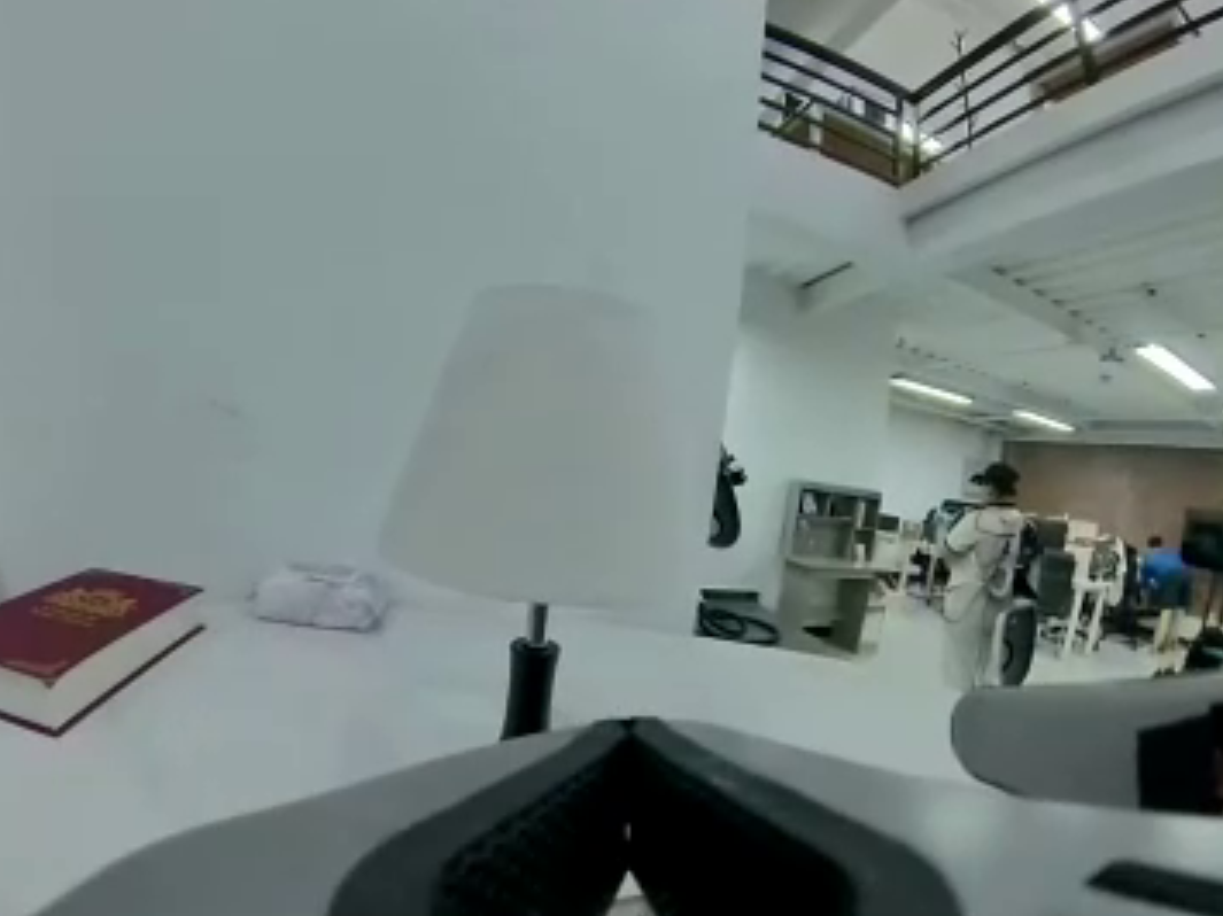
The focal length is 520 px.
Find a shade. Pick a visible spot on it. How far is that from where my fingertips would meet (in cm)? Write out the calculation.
Where the fingertips would meet: pixel (640, 709), depth ≈ 11.0 cm
Shade: pixel (552, 449), depth ≈ 27.5 cm
Ahead = object depth - fingertip depth = 27.5 - 11.0 = 16.5 cm
Right of the fingertips ≈ -3.6 cm
Down from the fingertips ≈ -6.5 cm
Total distance = √(ahead² + right² + down²) = √(16.5² + (-3.6)² + (-6.5)²) = 18.1 cm
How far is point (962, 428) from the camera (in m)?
4.919
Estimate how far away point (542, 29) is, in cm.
71.9
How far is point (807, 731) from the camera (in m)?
0.530
